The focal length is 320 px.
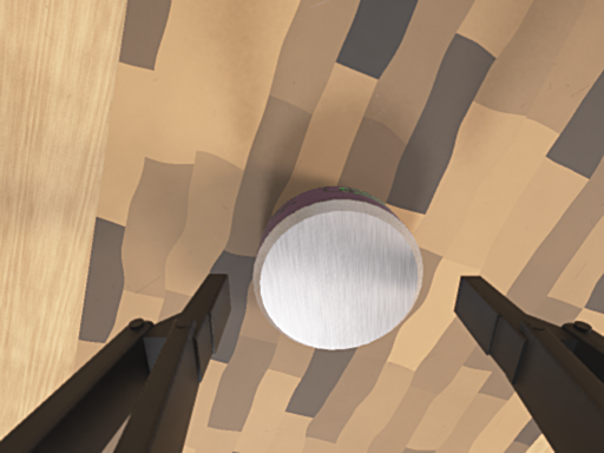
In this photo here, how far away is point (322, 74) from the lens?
6.09 inches

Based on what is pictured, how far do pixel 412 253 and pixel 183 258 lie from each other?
0.417 ft

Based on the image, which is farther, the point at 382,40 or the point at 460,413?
the point at 460,413

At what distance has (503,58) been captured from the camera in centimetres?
15.4

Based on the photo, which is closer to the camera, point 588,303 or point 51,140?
point 51,140

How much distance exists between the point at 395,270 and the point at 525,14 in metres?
0.13

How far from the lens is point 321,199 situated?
148 millimetres

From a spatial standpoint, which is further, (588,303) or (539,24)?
(588,303)

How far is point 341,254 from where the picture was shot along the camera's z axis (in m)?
0.15

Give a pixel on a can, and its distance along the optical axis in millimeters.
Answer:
(336, 269), 153 millimeters

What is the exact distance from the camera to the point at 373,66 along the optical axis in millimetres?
154

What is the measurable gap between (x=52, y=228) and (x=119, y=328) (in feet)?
0.24

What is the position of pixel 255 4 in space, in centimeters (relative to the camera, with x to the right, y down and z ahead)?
(-2.1, -10.0, 14.4)

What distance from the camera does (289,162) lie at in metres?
0.17

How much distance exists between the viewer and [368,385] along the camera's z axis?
0.740 feet

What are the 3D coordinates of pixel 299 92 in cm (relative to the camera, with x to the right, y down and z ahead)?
(-0.1, -6.6, 15.7)

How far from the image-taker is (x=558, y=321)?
0.21 meters

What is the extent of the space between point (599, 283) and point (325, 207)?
19.1cm
